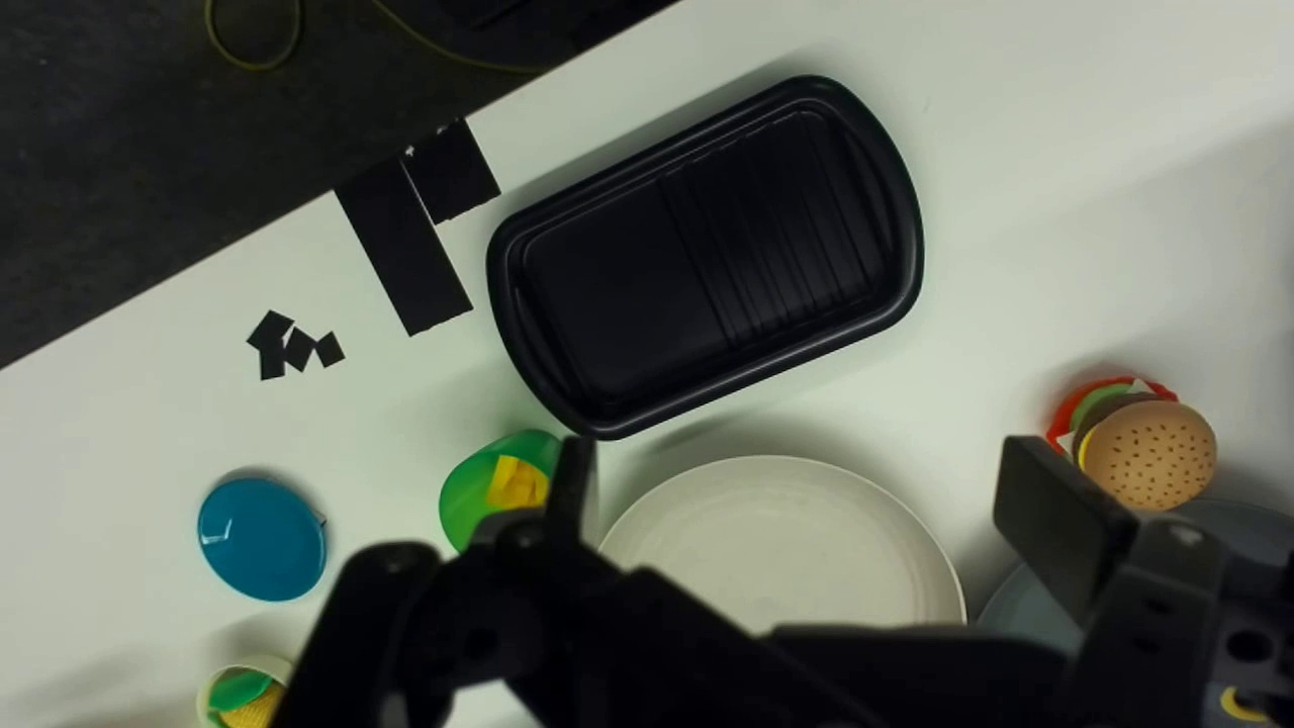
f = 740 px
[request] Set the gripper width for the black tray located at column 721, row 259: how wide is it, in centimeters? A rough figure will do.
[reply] approximately 15 cm
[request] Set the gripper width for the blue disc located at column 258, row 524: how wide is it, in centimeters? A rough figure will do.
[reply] approximately 10 cm
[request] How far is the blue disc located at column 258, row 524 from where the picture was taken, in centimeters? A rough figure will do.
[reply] approximately 54 cm
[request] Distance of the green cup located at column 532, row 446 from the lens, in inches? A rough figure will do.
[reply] approximately 18 in
